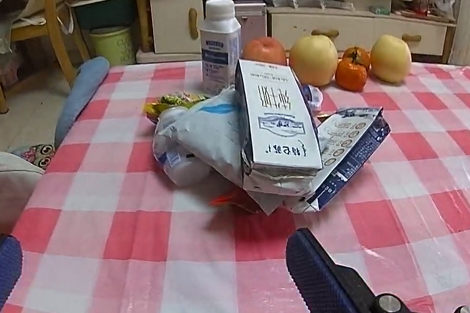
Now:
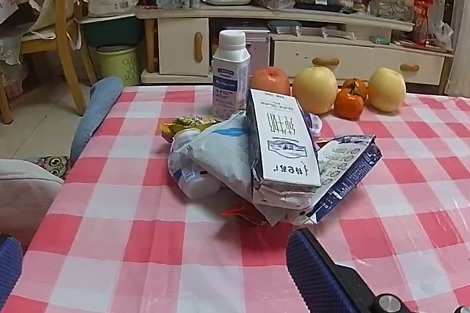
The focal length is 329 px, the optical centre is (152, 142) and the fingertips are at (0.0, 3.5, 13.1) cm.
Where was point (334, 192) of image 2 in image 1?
[339, 174]
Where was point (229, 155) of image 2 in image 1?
[217, 136]
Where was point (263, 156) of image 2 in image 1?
[253, 135]
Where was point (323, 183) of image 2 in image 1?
[325, 164]
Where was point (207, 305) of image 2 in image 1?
[195, 308]
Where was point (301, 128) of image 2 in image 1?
[298, 101]
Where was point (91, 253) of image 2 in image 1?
[69, 250]
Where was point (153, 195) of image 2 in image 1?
[138, 182]
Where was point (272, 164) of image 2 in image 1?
[263, 145]
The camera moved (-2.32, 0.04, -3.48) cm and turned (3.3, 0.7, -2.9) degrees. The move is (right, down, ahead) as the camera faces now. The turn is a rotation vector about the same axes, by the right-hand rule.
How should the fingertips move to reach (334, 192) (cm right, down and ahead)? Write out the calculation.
Same point in image 1: (339, 174)
Lens distortion: too large to triangulate
Depth ≈ 28.3 cm
Right of the camera ≈ 17.7 cm
Down from the camera ≈ 4.9 cm
From the fingertips = (right, down, depth) - fingertips = (17.7, 4.9, 28.3) - (0.0, 3.5, 13.1) = (17.7, 1.4, 15.2) cm
Would closing now pinch that exact spot? no
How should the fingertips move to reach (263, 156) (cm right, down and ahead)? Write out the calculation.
Same point in image 1: (253, 135)
Lens distortion: too large to triangulate
Depth ≈ 26.5 cm
Right of the camera ≈ 9.3 cm
Down from the camera ≈ 1.2 cm
From the fingertips = (right, down, depth) - fingertips = (9.3, 1.2, 26.5) - (0.0, 3.5, 13.1) = (9.3, -2.3, 13.4) cm
Would closing now pinch that exact spot? no
